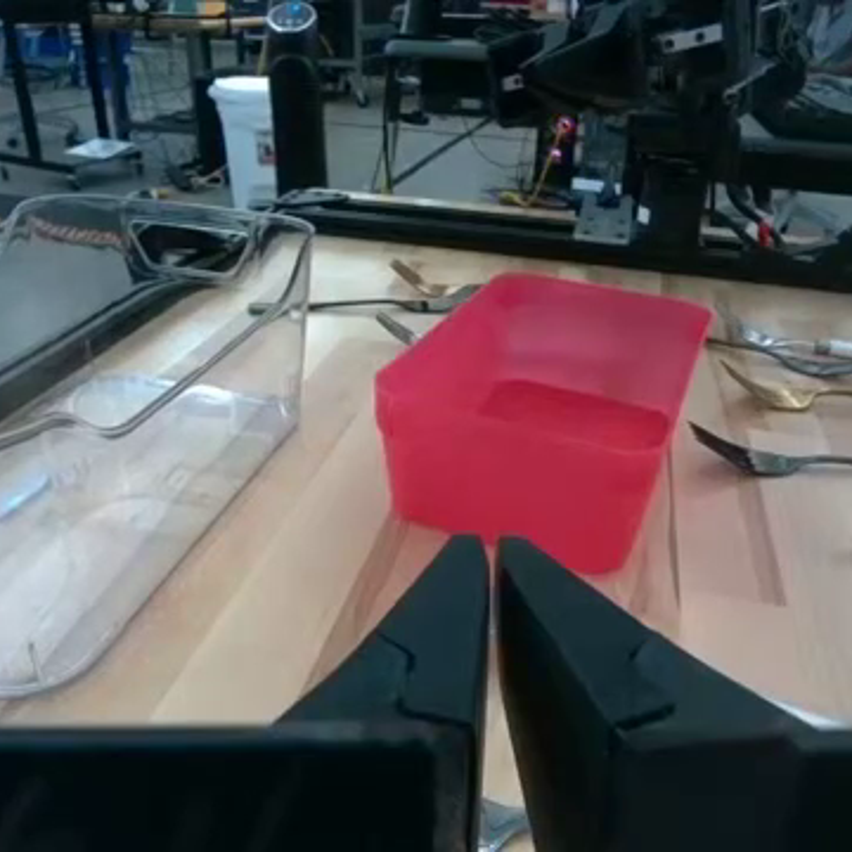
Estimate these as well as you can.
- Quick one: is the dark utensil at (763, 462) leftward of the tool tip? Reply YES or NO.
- NO
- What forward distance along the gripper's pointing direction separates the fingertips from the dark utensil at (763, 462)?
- About 28.3 cm
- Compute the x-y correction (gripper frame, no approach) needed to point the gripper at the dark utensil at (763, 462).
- Right: 17.2 cm, then down: 9.9 cm
